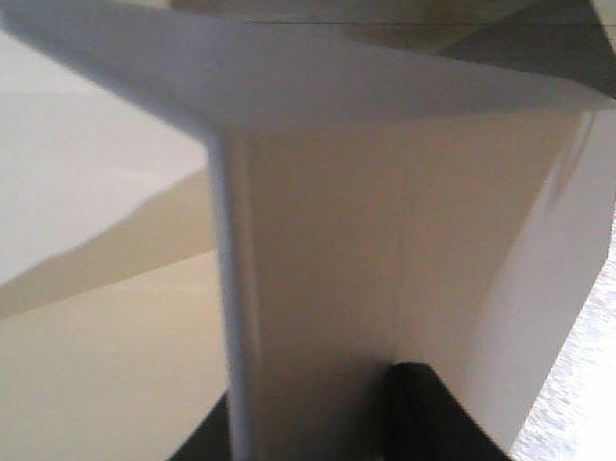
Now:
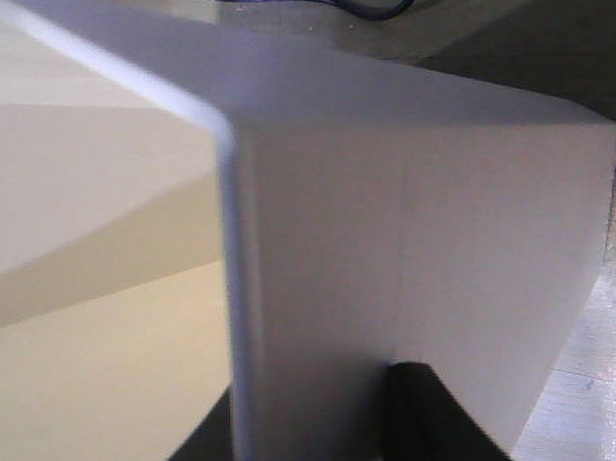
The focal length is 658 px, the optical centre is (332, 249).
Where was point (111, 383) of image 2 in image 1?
[101, 302]
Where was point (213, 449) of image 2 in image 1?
on the gripper
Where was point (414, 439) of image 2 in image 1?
on the gripper
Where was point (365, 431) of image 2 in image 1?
on the gripper
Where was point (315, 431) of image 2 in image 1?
on the gripper
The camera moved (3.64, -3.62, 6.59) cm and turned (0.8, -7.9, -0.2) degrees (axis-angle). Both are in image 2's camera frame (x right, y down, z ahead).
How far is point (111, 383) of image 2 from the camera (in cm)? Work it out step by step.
Match in image 1: (101, 302)
Lens distortion: small
Without the rotation = (101, 302) rotated by (-0.8, 7.9, 0.2) degrees = (198, 308)
Parallax in x = 198 − 111 = 87 px
Pixels from centre = 198 − 332 = -134 px
Depth = (focal length × move right − pixels from centre × move ahead) ÷ parallax = (658 × 3.64 − (-134) × 6.59) ÷ 87 = (2395.12 − (-883.06)) ÷ 87 = 3278.18 ÷ 87 = 37.7 cm
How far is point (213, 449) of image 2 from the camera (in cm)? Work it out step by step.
Match in image 1: it moves with the camera, so can't triangulate
Depth by eye ≈ 8.8 cm
